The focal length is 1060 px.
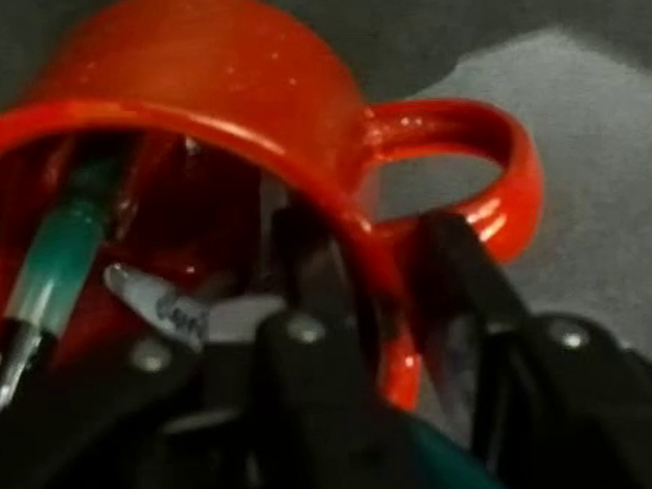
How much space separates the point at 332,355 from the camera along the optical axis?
0.405 feet

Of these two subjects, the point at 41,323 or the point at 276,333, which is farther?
the point at 41,323

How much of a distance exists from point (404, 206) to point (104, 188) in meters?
0.088

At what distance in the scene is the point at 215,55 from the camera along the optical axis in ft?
0.573

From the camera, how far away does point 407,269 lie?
16.7 centimetres

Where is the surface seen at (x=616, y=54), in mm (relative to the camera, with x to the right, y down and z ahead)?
(62, -41, 236)

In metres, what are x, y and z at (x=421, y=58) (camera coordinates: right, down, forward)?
(0.021, -0.041, 0.235)

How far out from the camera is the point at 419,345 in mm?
172

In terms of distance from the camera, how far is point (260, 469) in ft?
0.393

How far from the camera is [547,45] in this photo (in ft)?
0.769

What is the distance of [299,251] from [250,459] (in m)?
0.039

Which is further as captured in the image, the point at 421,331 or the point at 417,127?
the point at 417,127

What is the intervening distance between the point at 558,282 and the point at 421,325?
0.101m

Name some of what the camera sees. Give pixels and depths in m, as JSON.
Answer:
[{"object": "red mug", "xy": [199, 61], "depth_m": 0.170}]

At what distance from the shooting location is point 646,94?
0.789ft

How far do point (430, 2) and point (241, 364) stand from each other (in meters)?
0.124

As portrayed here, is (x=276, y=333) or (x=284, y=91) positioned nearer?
(x=276, y=333)

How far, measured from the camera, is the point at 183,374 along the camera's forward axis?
117 millimetres
